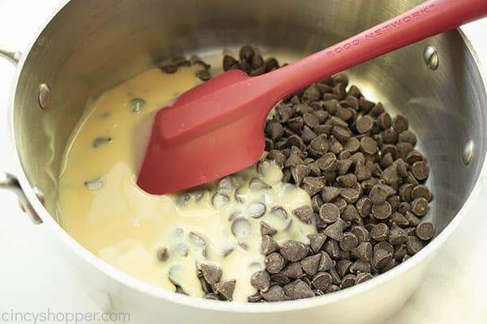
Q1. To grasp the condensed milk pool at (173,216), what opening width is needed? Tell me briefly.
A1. About 11.2 cm across.

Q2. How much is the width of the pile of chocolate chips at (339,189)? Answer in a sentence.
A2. I'd say 10.7 cm.

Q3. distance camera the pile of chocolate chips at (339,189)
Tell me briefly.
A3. Roughly 41.8 cm.

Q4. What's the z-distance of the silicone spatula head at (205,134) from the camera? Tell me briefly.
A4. 41.5 cm, roughly.

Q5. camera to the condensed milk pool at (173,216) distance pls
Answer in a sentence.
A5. I'd say 41.4 cm.

